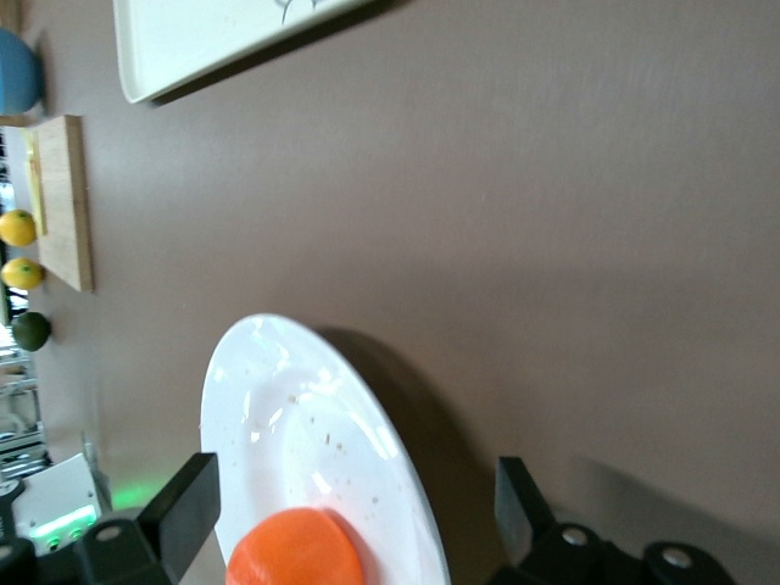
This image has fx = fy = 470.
How much does the wrist need to advance for the fingertips to be even with the plate near (299, 432)? Measure in mm. A rough figure will do.
=> 125 millimetres in the pointing direction.
How much does the wrist need to advance for the fingertips to be even with the orange near (299, 547)? Measure in mm. A rough figure will do.
=> 70 millimetres in the pointing direction.
The orange near (299, 547) is on the left or the right of the end effector?
=> left
gripper has to go left to reach the plate near (299, 432)? (Y/N)
=> Y
